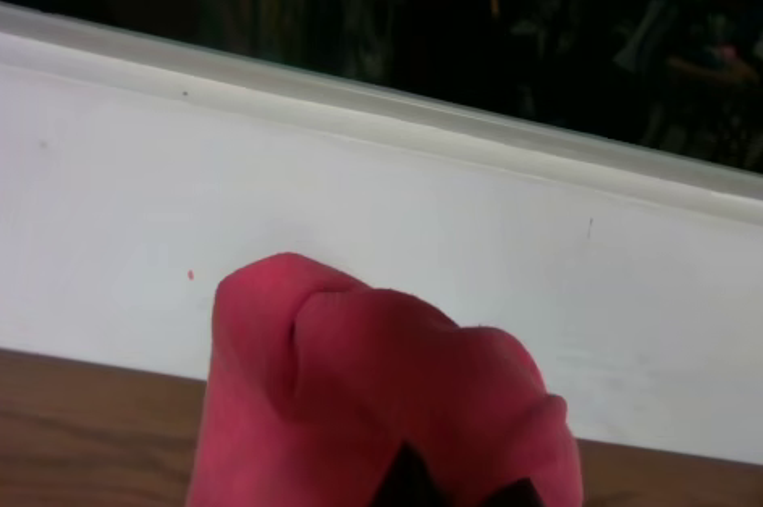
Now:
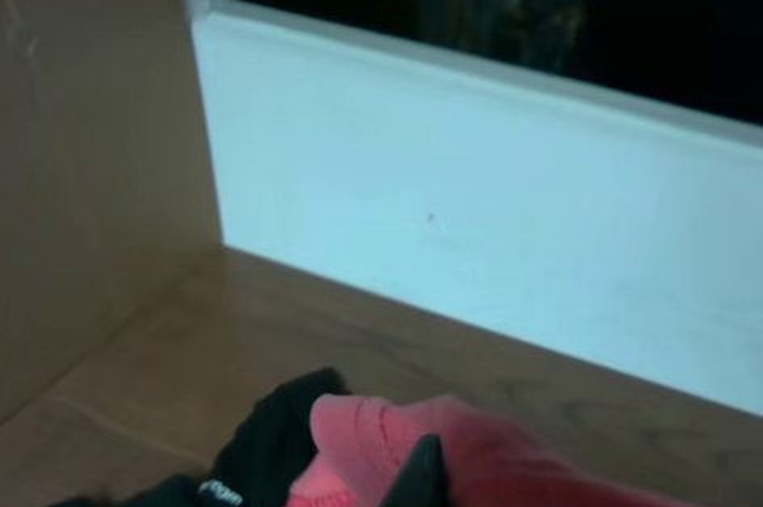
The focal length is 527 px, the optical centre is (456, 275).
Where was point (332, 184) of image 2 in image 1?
[26, 239]
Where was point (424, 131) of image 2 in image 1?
[147, 162]
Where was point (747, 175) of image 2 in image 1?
[591, 204]
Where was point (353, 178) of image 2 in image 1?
[57, 229]
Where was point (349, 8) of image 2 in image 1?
out of view
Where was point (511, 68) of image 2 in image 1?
[265, 65]
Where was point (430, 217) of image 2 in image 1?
[189, 273]
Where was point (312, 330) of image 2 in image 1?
[35, 447]
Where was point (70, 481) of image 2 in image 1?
out of view
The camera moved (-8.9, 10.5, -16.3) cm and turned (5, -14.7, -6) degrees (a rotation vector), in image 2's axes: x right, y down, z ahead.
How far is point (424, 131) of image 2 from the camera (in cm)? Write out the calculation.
In image 1: (147, 162)
Lens distortion: small
Without the rotation = (147, 162) rotated by (-5, 14.7, 6) degrees = (320, 197)
Shift in x = 320 - 424 = -104 px
Pixels from centre = 320 - 456 = -136 px
Depth = (focal length * move right - pixels from centre * move ahead) / shift = (527 * (-8.9) - (-136) * (-16.3)) / (-104) = (-4690.3 - 2216.8) / (-104) = -6907.1 / (-104) = 66.4 cm
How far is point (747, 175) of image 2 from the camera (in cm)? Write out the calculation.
In image 1: (591, 204)
Lens distortion: small
Without the rotation = (591, 204) rotated by (-5, 14.7, 6) degrees = (752, 269)
Shift in y = 269 - 175 = 94 px
Pixels from centre = 269 - 275 = -6 px
Depth = (focal length * move down - pixels from centre * move ahead) / shift = (527 * 10.5 - (-6) * (-16.3)) / 94 = (5533.5 - 97.8) / 94 = 5435.7 / 94 = 57.8 cm
